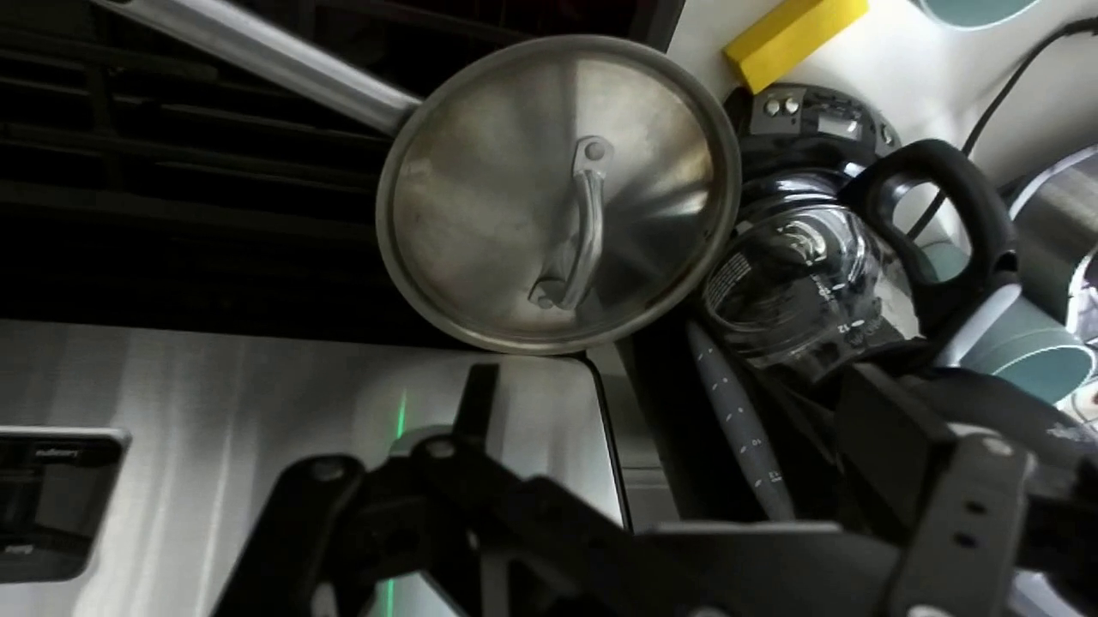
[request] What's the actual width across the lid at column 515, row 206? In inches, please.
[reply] 7.4 inches
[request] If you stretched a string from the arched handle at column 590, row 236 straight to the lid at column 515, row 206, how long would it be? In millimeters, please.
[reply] 45 millimeters
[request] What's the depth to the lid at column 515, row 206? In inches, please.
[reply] 12.4 inches
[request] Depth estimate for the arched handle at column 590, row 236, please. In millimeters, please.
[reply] 297 millimeters
